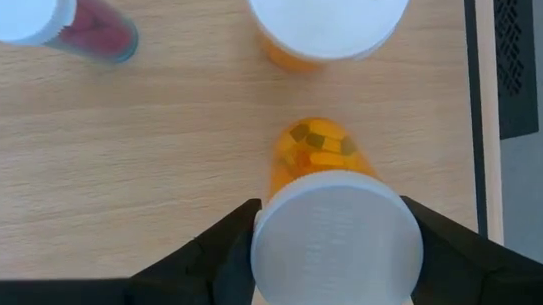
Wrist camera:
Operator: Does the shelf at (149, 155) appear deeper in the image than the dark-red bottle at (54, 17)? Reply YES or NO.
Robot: YES
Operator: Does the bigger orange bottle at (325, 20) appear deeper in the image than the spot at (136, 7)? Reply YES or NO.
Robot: NO
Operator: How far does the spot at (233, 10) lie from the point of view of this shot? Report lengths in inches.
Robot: roughly 5.6 in
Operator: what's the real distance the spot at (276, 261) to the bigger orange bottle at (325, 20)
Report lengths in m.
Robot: roughly 0.062 m
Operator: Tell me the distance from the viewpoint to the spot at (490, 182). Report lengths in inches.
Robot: roughly 6.7 in
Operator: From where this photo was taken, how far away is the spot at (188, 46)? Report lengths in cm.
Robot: roughly 14.4 cm
